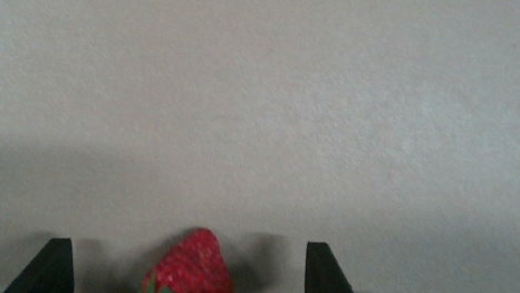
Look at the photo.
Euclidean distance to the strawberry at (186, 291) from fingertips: 24 mm
